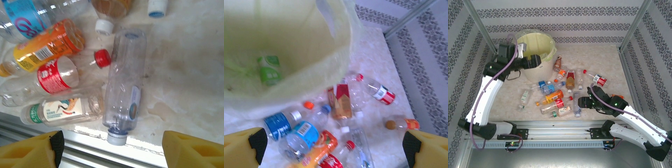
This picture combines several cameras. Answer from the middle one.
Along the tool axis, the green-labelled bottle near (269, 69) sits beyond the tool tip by 11.1 inches.
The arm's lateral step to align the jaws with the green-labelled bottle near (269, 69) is 7.0 inches left.
